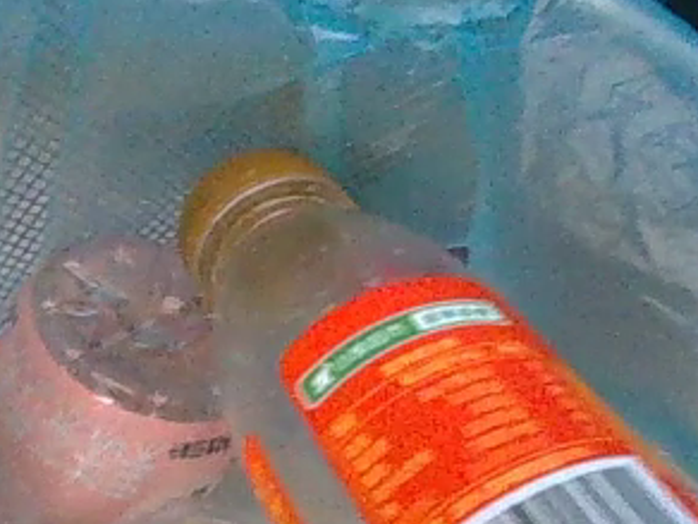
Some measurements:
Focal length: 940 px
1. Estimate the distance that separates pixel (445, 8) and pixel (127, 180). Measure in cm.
About 7.8 centimeters.
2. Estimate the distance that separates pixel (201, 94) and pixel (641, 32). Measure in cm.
About 8.8 centimeters.
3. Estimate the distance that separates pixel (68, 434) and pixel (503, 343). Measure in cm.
About 10.6 centimeters.
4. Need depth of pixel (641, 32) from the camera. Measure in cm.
About 17.0 centimeters.
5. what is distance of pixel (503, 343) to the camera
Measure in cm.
About 14.4 centimeters.
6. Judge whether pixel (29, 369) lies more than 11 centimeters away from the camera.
Yes.
